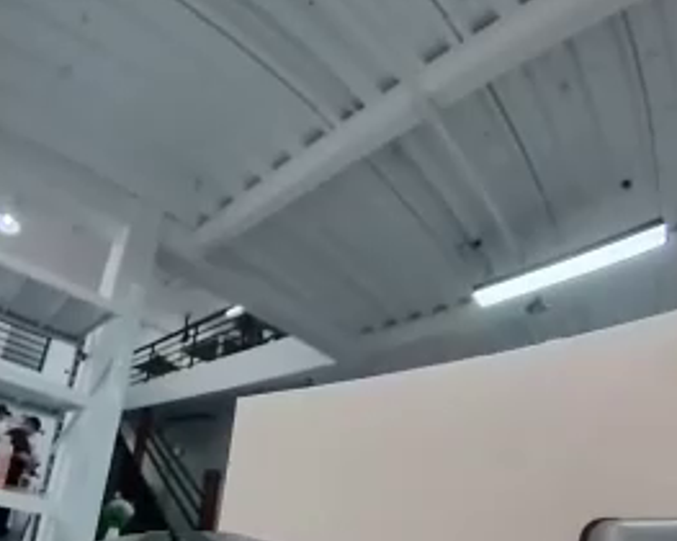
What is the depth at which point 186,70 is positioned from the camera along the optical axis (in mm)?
1624

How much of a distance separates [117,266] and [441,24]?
1.911 metres

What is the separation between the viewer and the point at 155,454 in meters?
4.401

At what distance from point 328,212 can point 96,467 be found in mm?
1954

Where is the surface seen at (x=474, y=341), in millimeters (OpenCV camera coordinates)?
(1331, 642, 3973)

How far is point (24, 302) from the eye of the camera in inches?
49.23

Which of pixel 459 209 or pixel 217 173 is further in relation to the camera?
pixel 459 209

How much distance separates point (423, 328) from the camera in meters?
3.550

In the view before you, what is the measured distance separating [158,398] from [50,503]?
13.815 feet

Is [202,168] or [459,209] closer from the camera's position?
[202,168]

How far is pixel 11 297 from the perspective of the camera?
1.203 m

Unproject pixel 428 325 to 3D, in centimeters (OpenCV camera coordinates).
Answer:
(77.3, 45.4, 352.3)

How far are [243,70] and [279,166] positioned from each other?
57.7cm

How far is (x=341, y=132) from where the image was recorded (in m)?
1.943

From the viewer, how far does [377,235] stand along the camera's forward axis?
2707 mm

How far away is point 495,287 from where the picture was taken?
251.2cm

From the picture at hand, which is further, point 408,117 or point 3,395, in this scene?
point 408,117
